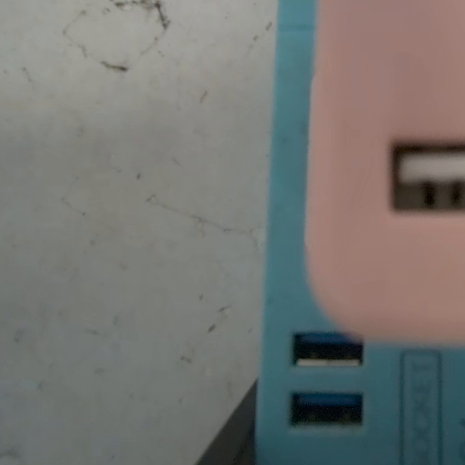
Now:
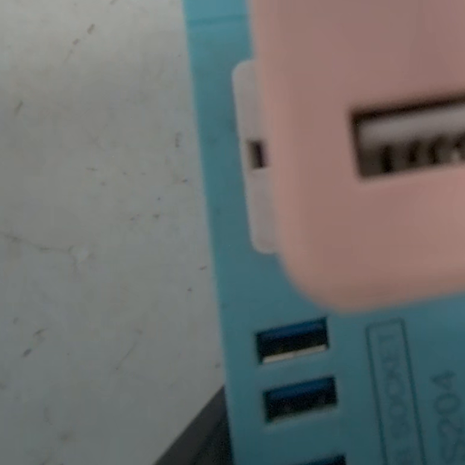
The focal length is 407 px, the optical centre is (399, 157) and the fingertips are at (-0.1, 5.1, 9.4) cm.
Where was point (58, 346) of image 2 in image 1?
[239, 324]
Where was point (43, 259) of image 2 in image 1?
[226, 239]
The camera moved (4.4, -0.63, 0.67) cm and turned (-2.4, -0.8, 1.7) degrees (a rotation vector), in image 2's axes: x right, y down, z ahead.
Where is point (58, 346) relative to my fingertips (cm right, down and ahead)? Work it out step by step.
In image 1: (239, 324)
Lens distortion: small
Corrected for the turn = (239, 324) rotated by (2.4, 0.8, -1.7) degrees = (253, 308)
Shift in x = 253 − 58 = 195 px
Pixels from centre = 253 − 399 = -146 px
Depth = (focal length × move right − pixels from centre × move ahead) / shift = (407 × 4.4 − (-146) × 0.67) / 195 = (1790.8 − (-97.82)) / 195 = 1888.62 / 195 = 9.7 cm
Right of the camera ≈ -8.2 cm
Down from the camera ≈ 4.2 cm
From the fingertips = (right, down, depth) − fingertips = (-8.2, 4.2, 9.7) − (-0.1, 5.1, 9.4) = (-8.1, -0.9, 0.3) cm
If I closed now, would that point be between the fingertips? no
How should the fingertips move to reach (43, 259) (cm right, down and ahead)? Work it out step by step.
In image 1: (226, 239)
Lens distortion: small
Corrected for the turn = (226, 239) rotated by (2.4, 0.8, -1.7) degrees = (236, 226)
Shift in x = 236 − 43 = 193 px
Pixels from centre = 236 − 399 = -163 px
Depth = (focal length × move right − pixels from centre × move ahead) / shift = (407 × 4.4 − (-163) × 0.67) / 193 = (1790.8 − (-109.21)) / 193 = 1900.01 / 193 = 9.8 cm
Right of the camera ≈ -8.6 cm
Down from the camera ≈ 2.3 cm
From the fingertips = (right, down, depth) − fingertips = (-8.6, 2.3, 9.8) − (-0.1, 5.1, 9.4) = (-8.5, -2.8, 0.4) cm
If I closed now, would that point be between the fingertips? no
